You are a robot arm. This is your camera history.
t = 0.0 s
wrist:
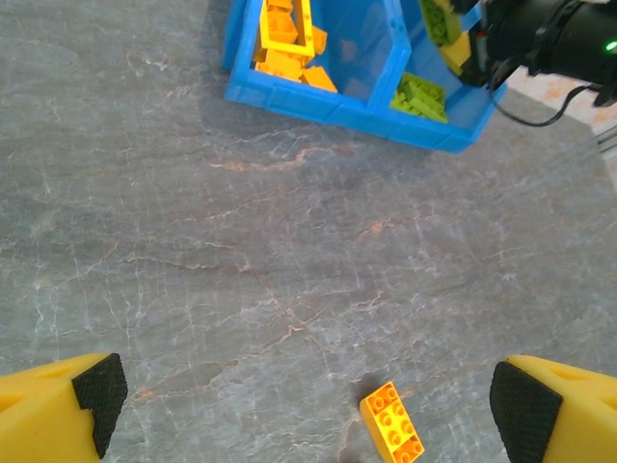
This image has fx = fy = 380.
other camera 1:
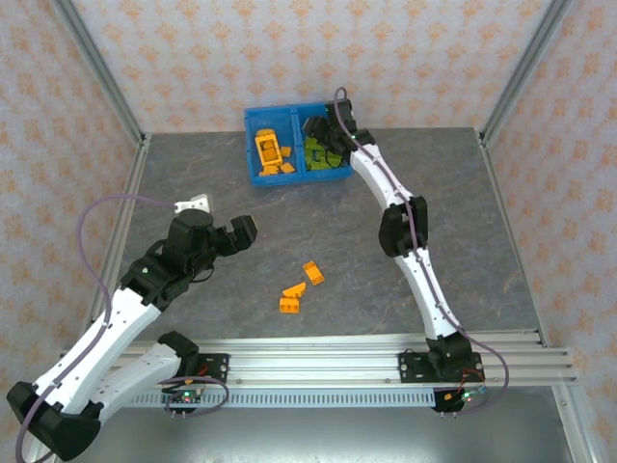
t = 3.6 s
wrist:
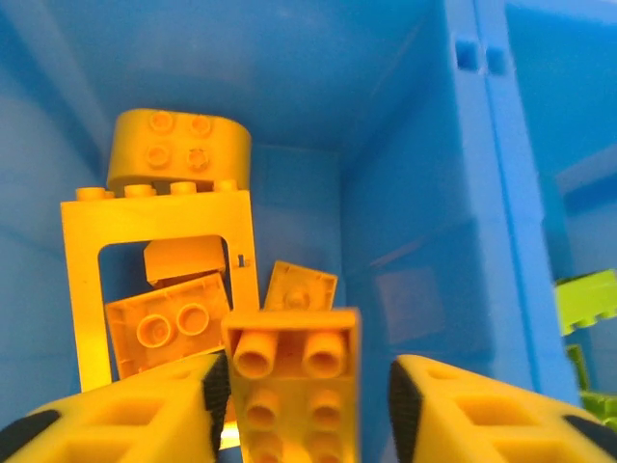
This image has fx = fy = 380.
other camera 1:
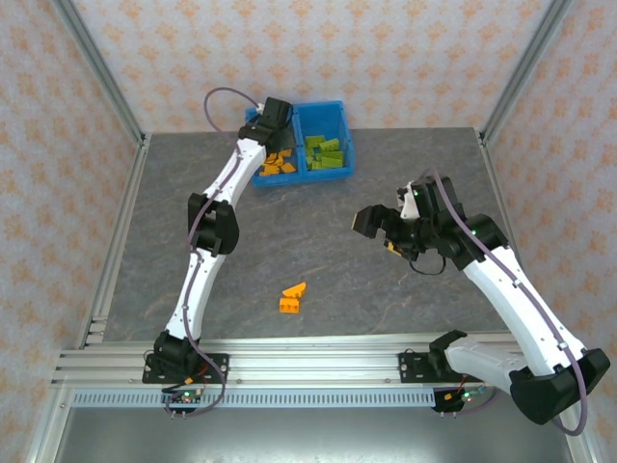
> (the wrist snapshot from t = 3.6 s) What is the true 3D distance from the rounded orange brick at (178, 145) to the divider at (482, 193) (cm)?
12 cm
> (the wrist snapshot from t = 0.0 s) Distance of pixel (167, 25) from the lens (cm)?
40 cm
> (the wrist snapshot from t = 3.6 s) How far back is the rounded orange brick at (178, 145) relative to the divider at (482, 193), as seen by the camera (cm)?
6 cm
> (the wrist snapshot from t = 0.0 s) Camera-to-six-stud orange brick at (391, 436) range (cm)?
31 cm
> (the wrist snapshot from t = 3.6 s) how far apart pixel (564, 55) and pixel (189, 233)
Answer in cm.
15 cm
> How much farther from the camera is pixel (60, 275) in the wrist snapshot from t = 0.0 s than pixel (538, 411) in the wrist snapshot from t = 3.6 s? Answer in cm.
21 cm
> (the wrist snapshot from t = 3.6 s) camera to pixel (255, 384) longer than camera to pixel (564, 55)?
no
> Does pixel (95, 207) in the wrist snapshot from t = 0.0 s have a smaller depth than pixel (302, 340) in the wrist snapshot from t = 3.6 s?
no
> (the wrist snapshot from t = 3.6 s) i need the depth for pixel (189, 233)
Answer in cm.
13 cm
